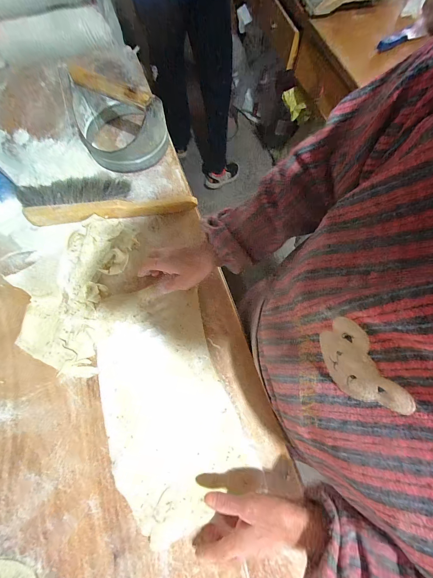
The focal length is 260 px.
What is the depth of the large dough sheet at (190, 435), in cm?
40.6
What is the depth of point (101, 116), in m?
0.45
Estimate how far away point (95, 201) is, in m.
0.49
